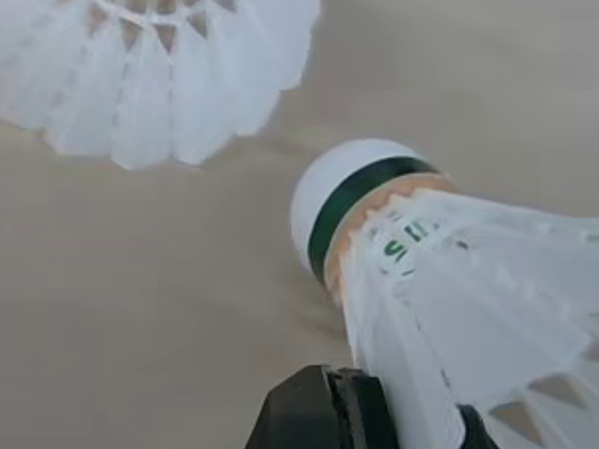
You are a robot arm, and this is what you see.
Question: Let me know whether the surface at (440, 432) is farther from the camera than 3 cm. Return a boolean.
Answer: True

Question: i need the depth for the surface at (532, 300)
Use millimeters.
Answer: Approx. 107 mm.

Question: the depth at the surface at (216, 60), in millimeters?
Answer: Approx. 149 mm.

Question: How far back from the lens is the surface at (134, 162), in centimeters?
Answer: Approx. 13.8 cm.

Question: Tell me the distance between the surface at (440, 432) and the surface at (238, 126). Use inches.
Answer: Approx. 3.3 in.

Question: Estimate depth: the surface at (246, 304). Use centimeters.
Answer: Approx. 12.2 cm.

